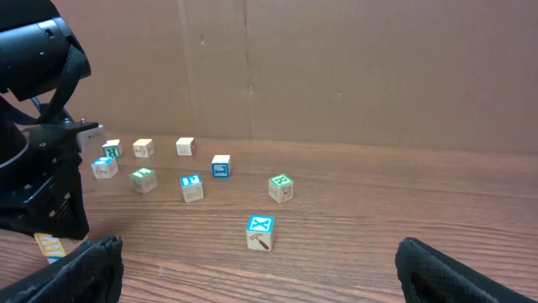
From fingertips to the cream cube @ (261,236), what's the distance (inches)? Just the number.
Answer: 9.4
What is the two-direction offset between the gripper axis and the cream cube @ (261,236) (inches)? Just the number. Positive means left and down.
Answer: [0.3, 6.2]
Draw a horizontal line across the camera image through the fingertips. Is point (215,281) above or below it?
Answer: below
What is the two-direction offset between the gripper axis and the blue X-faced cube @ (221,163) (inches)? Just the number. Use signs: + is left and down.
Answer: [3.2, 6.0]
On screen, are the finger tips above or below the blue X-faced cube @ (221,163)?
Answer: below
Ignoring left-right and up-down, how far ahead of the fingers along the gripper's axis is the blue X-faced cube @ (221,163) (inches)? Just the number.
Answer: 14.1
